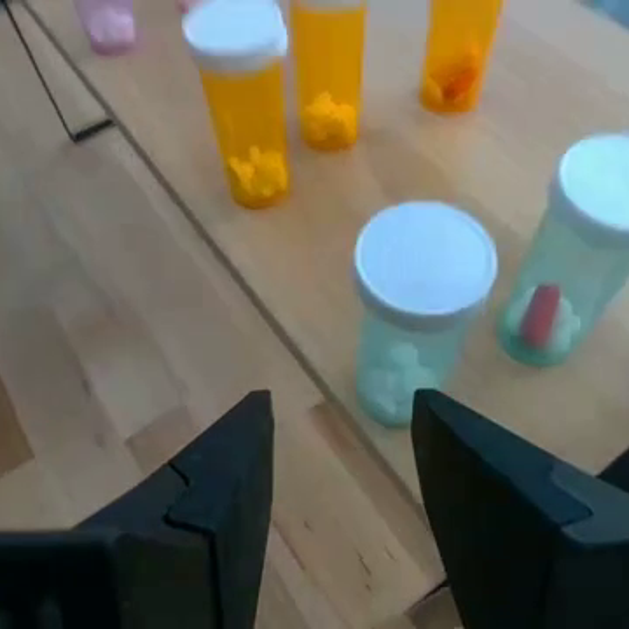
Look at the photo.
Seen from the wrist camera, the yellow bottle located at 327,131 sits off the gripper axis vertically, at 0.046 metres up.
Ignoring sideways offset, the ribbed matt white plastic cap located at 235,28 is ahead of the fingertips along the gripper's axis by 0.065 metres.
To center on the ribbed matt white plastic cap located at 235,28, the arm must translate left.
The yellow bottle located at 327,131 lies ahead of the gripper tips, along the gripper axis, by 0.114 metres.
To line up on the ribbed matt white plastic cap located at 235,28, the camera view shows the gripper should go up.
